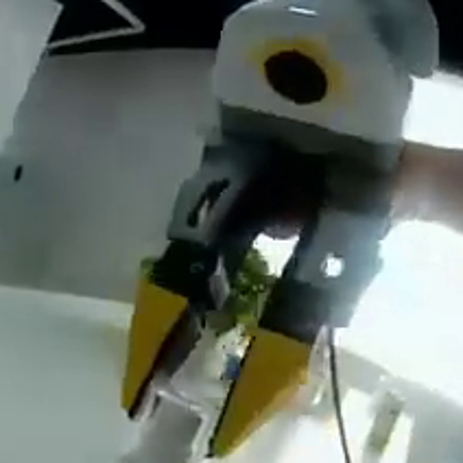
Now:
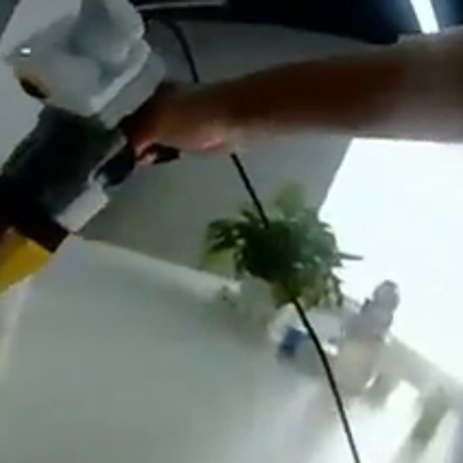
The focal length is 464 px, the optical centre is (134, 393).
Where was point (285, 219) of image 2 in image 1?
hidden
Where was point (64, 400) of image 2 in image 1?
out of view
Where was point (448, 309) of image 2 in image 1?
[390, 311]
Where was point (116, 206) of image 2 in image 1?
[47, 248]
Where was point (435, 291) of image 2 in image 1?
[375, 295]
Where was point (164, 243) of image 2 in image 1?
[103, 279]
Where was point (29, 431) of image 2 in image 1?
out of view
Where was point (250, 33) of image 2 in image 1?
[171, 60]
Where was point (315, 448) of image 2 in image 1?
out of view
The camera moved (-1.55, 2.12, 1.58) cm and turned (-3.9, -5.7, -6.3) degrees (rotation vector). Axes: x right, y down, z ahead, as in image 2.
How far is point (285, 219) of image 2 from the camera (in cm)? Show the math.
Match in image 1: hidden, so can't triangulate
Depth: about 106.2 cm
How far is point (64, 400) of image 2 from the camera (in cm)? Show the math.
Match in image 1: out of view, so can't triangulate
Depth: about 43.4 cm
